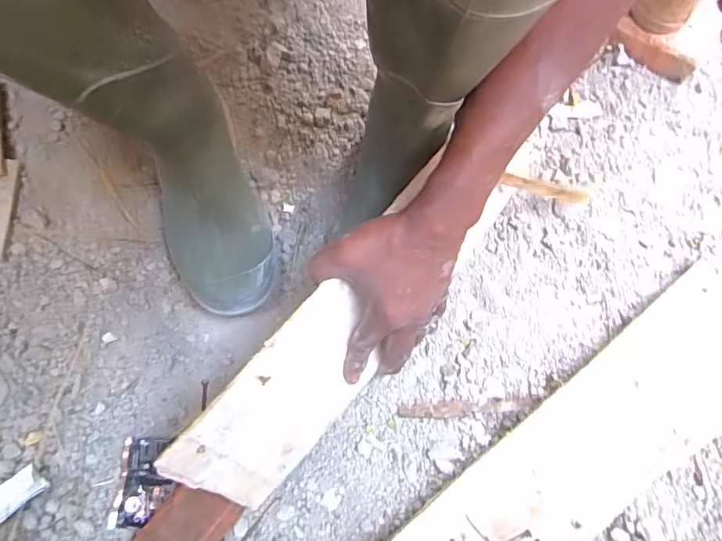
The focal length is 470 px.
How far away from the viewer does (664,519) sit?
43.6 centimetres

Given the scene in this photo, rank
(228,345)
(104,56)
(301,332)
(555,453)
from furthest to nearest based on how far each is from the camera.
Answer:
1. (228,345)
2. (555,453)
3. (301,332)
4. (104,56)

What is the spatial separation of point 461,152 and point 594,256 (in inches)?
10.57

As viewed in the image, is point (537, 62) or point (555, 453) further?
point (555, 453)

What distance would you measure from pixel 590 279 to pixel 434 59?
343 mm

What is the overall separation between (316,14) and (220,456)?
499 mm

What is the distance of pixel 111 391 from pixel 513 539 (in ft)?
1.33

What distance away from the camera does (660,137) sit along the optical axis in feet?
1.78

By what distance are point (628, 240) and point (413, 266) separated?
30.5 centimetres

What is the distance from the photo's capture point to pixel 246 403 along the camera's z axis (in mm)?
360

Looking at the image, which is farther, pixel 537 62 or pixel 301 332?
pixel 301 332

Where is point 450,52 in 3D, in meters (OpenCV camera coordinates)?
(0.048, -0.117, 0.253)

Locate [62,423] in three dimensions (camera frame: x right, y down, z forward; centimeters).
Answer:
(-29.1, 14.9, 46.1)

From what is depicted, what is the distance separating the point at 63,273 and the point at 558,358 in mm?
524

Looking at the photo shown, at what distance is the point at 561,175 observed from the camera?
525 millimetres

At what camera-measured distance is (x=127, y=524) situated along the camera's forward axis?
44.2cm

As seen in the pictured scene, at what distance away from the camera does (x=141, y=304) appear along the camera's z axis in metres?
0.50

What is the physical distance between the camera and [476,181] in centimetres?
33.6

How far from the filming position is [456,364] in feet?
1.59

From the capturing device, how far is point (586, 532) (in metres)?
0.42

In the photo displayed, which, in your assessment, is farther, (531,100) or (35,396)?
(35,396)

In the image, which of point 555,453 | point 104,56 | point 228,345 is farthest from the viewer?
point 228,345

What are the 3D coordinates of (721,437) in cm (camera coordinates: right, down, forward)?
(35.4, 16.4, 46.2)
